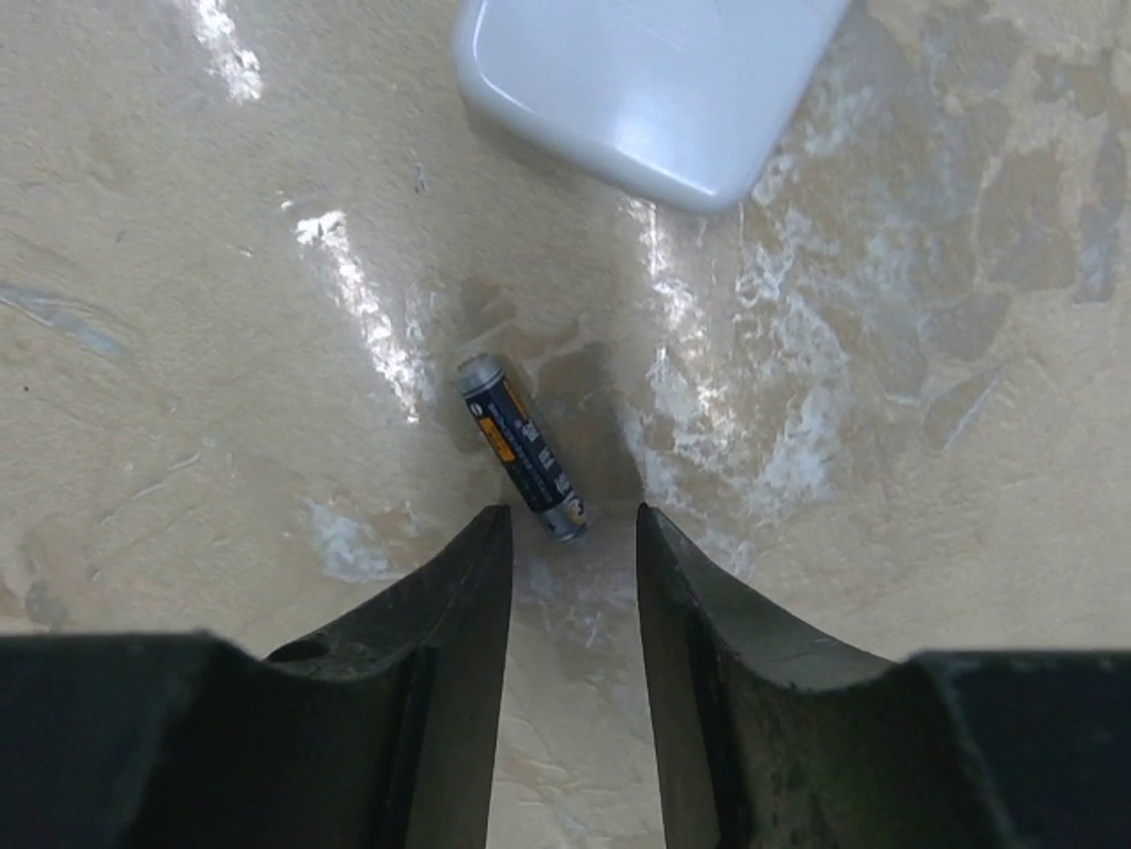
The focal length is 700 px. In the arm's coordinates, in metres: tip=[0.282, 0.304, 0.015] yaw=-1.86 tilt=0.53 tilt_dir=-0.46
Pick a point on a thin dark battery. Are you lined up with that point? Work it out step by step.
Thin dark battery: pixel (492, 398)
Going straight down, the gripper lands at: (573, 518)
Error right in the image ≈ -0.016 m
Error up in the image ≈ 0.028 m
Image right, in the arm's axes = (cos(yaw), sin(yaw)) = (cos(-1.86), sin(-1.86)) = (-0.285, -0.958)
Image up, in the arm's axes = (-sin(yaw), cos(yaw)) = (0.958, -0.285)
Move = error right × image right + error up × image up = -0.016 × (-0.285, -0.958) + 0.028 × (0.958, -0.285) = (0.031, 0.007) m
Target = tip + move = (0.282, 0.304) + (0.031, 0.007) = (0.313, 0.311) m
Length of the move = √(0.031² + 0.007²) = 0.032 m
Lined up (within 0.02 m)? 0.032 ≥ 0.02, so no
